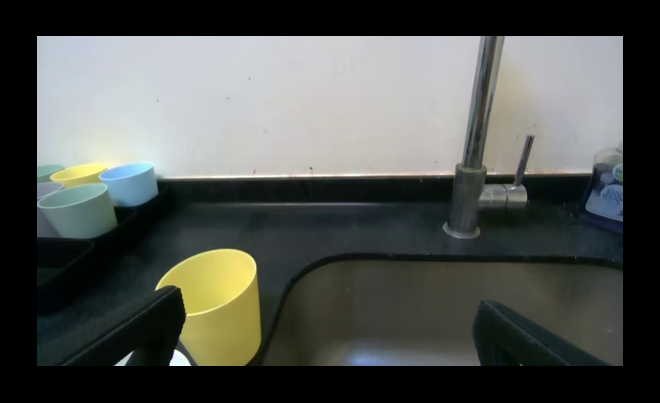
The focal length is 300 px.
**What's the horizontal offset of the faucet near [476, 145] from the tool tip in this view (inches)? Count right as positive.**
+6.8

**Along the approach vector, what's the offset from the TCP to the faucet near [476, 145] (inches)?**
11.1

